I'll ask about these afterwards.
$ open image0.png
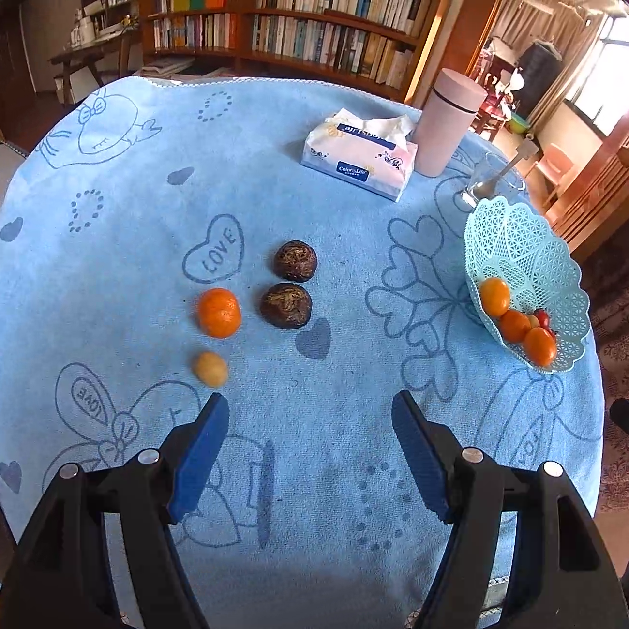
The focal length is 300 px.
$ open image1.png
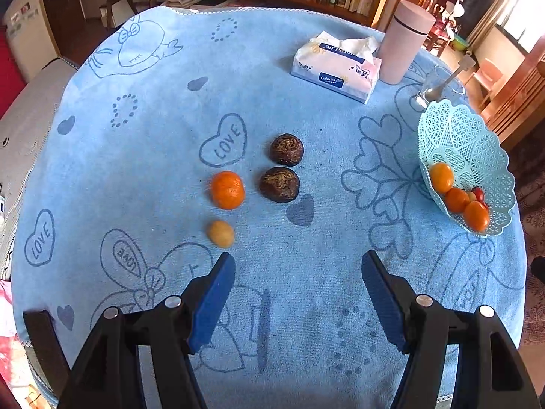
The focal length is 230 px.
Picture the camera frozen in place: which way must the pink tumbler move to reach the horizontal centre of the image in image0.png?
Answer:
left
